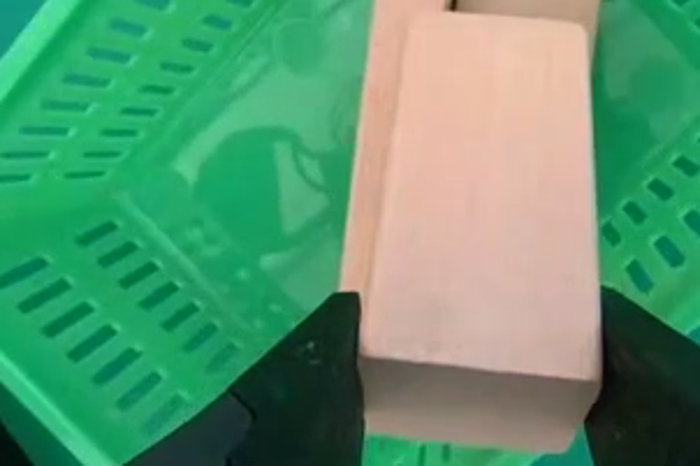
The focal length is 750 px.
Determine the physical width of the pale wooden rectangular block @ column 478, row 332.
2.9 cm.

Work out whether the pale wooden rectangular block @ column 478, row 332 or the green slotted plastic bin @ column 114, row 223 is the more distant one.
The green slotted plastic bin.

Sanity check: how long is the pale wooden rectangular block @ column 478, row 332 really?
6.7 cm.

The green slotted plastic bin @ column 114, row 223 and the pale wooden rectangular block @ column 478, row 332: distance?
13.1 cm.

